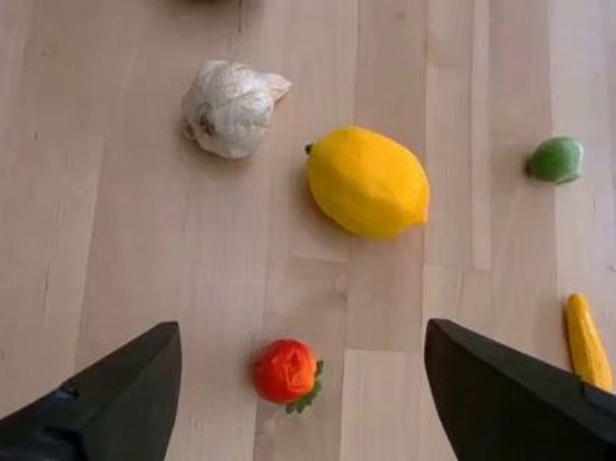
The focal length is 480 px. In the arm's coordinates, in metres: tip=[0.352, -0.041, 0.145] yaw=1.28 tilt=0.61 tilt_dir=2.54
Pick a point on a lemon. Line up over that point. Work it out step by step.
Lemon: at (367, 181)
Where the gripper would land: (213, 362)
Offset right in the picture ≈ 0.068 m
Offset up in the picture ≈ 0.087 m
Picture right, in the arm's axes = (cos(yaw), sin(yaw)) = (cos(1.28), sin(1.28)) = (0.287, 0.958)
Picture up, in the arm's axes = (-sin(yaw), cos(yaw)) = (-0.958, 0.287)
Move = offset right × picture right + offset up × picture up = 0.068 × (0.287, 0.958) + 0.087 × (-0.958, 0.287) = (-0.064, 0.090) m
Target = tip + move = (0.352, -0.041) + (-0.064, 0.090) = (0.288, 0.049) m
Length of the move = √((-0.064)² + 0.090²) = 0.110 m
Already lined up (within 0.02 m)? 0.110 ≥ 0.02, so no
